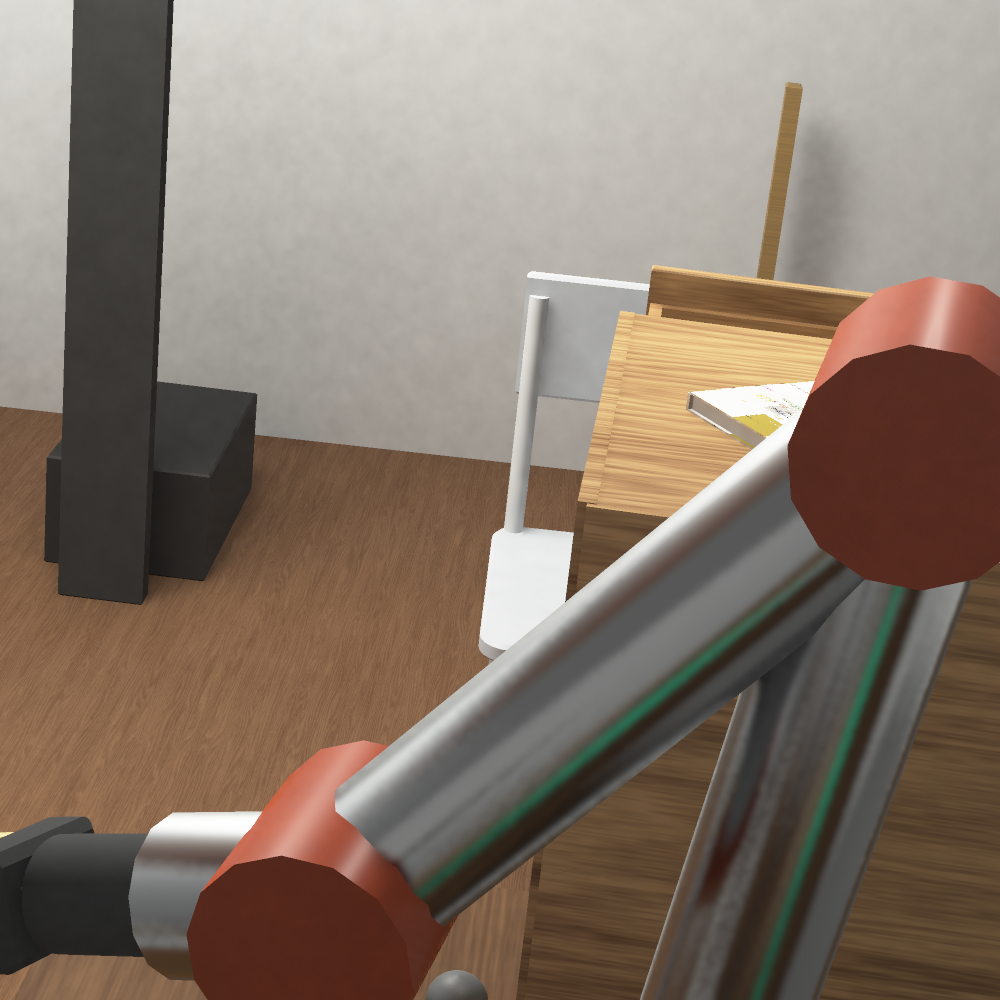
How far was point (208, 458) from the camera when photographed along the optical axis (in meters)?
3.953

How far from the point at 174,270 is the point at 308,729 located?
57.56 inches

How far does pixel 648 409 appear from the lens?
1.059 metres

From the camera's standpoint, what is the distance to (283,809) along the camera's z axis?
0.735 m

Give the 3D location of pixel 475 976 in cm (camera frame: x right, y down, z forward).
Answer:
(-1.7, 32.3, 143.8)

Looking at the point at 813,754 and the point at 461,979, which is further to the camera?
the point at 461,979

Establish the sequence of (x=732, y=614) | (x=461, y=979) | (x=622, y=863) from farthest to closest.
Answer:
(x=461, y=979) > (x=622, y=863) > (x=732, y=614)

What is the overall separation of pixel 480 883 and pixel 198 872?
0.335ft

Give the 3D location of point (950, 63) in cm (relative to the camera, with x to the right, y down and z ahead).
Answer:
(92.1, -89.3, 433.9)

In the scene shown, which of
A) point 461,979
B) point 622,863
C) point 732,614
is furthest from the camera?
point 461,979

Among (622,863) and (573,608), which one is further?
(622,863)

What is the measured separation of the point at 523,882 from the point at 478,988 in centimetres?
168.9

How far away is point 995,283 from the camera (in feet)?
14.774

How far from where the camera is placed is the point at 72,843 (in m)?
0.797

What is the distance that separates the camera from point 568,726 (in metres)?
0.695

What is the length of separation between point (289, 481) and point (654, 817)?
3528 millimetres

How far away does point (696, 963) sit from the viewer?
75.5 cm

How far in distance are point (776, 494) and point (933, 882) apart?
1.193ft

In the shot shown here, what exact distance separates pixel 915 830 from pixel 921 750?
41 millimetres

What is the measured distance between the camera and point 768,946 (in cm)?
74.0

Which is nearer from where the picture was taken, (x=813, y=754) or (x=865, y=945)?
(x=813, y=754)

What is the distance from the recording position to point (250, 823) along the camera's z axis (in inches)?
29.62

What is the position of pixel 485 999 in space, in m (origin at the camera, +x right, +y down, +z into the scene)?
(-0.010, 0.336, 1.428)
